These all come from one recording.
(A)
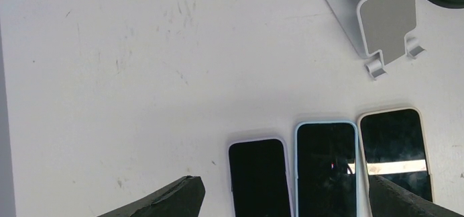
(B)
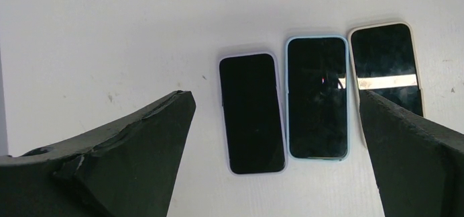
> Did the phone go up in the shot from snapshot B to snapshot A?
no
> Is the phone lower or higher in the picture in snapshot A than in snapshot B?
lower
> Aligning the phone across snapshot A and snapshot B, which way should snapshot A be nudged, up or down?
up
